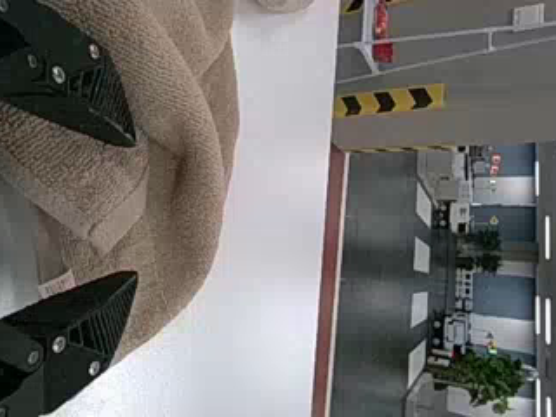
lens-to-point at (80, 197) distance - 0.181m
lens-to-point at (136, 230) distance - 0.218m
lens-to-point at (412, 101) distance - 2.024m
